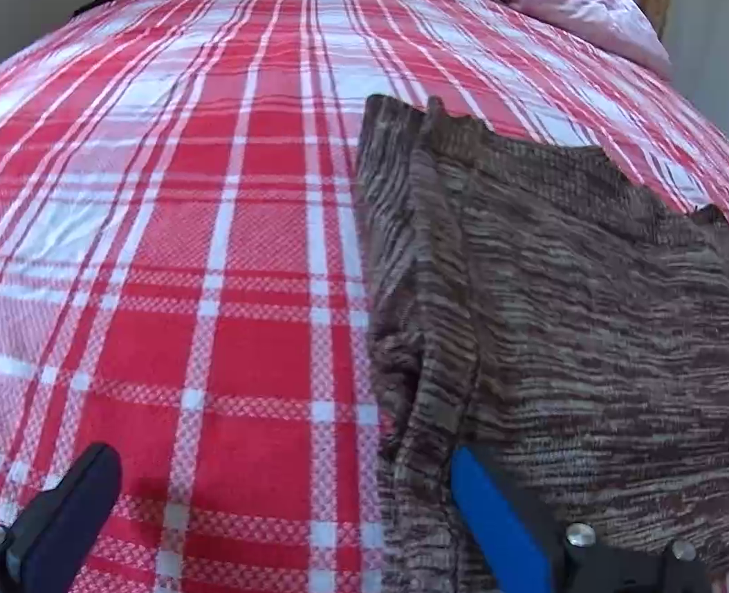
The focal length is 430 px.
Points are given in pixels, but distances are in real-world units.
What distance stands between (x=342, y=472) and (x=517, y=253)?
0.366ft

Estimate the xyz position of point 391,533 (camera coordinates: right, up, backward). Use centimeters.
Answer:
(1.0, -6.4, -10.3)

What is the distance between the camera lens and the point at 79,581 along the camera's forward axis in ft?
0.247

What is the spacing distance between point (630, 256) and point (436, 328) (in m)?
0.150

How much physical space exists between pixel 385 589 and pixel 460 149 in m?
0.190

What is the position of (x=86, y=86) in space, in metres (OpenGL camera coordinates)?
(-0.229, 0.192, -0.277)

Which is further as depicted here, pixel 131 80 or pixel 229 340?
pixel 131 80

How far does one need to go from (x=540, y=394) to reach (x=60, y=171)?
263mm

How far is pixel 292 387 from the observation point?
0.430 feet

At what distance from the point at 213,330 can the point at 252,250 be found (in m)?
0.043

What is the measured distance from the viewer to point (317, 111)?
255mm

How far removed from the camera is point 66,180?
0.187 metres

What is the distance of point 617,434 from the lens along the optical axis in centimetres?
13.0

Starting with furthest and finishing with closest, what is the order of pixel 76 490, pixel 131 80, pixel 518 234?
1. pixel 131 80
2. pixel 518 234
3. pixel 76 490

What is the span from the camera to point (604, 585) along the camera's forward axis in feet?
0.173

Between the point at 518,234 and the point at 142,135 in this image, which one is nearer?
the point at 518,234

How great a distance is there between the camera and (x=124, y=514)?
0.304 ft

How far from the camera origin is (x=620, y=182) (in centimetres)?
22.1

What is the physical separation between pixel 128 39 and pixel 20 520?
53.8 centimetres

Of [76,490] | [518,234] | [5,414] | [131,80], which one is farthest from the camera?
[131,80]

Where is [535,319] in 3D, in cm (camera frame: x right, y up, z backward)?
(6.5, -0.8, -15.2)

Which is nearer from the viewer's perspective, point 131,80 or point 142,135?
point 142,135

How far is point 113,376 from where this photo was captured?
0.397 feet
